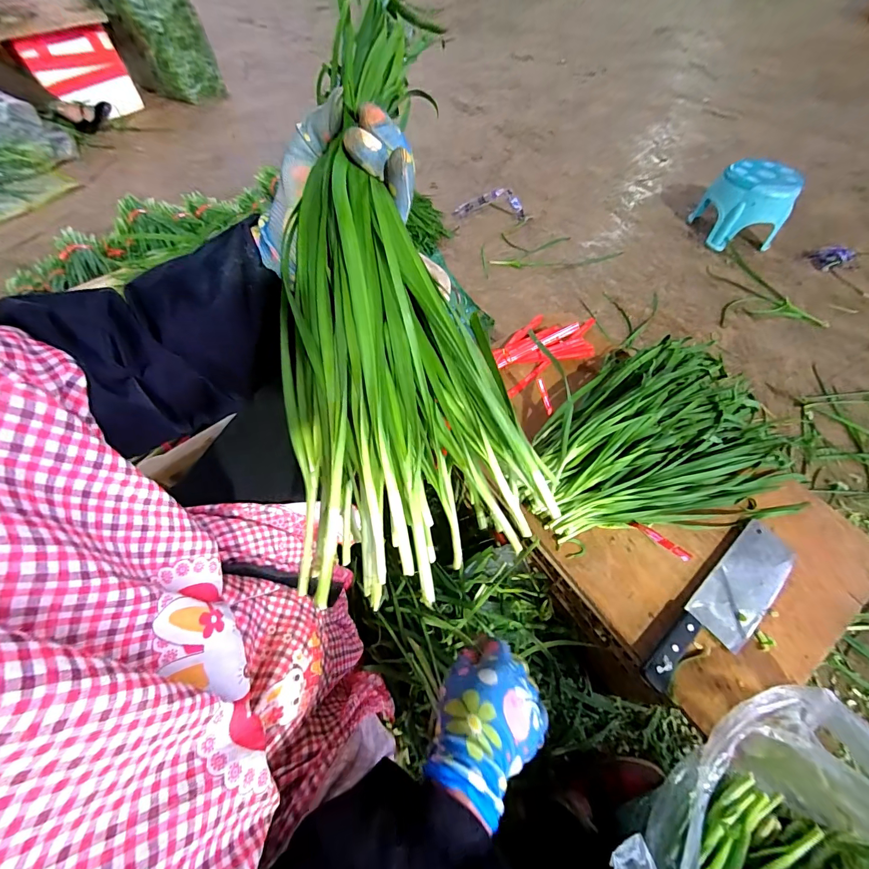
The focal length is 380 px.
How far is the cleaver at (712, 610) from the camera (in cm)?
45.5
